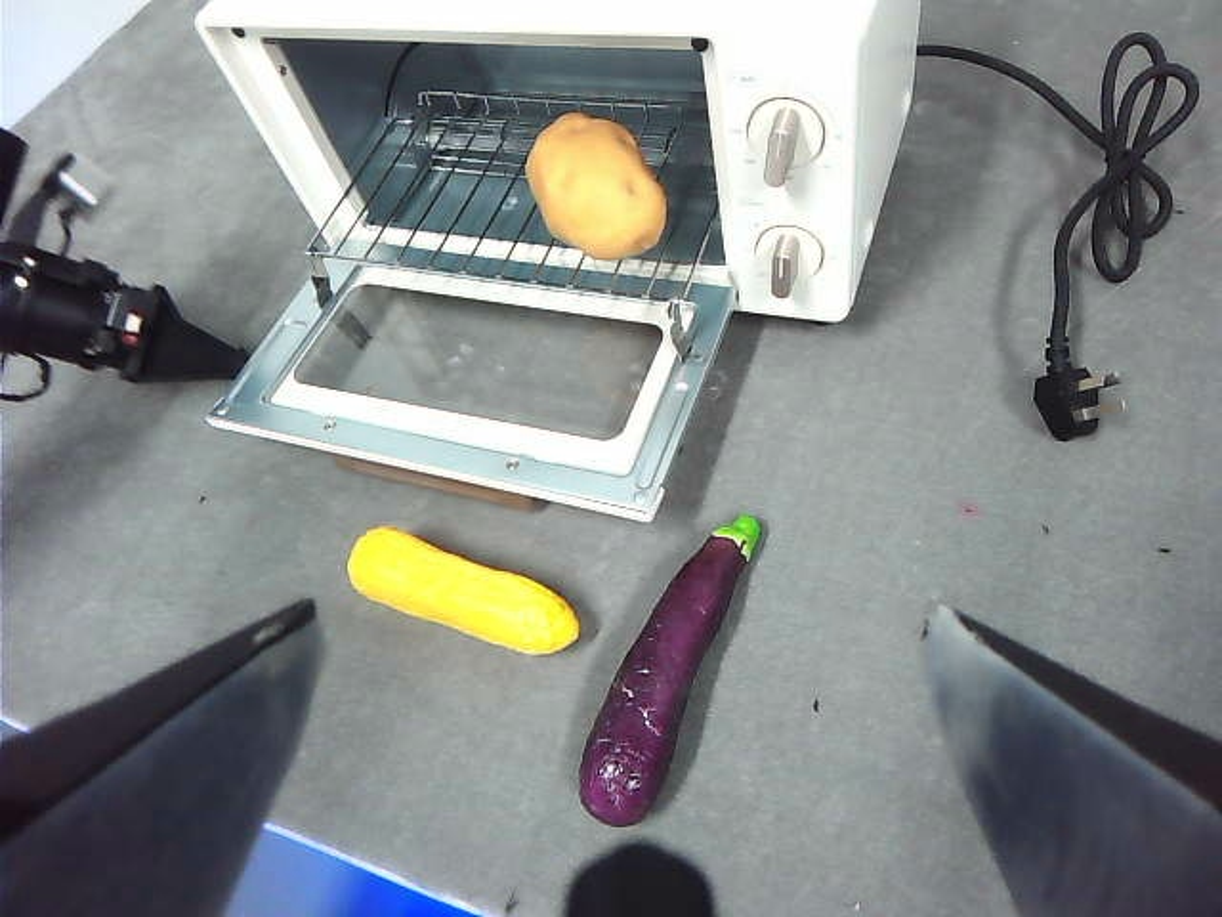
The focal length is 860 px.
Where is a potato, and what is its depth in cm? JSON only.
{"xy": [596, 190], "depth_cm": 44.5}
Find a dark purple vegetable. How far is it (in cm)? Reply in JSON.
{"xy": [631, 746], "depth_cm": 36.8}
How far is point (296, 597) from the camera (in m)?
0.485
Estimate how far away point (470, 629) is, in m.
0.433
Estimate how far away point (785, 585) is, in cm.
43.9
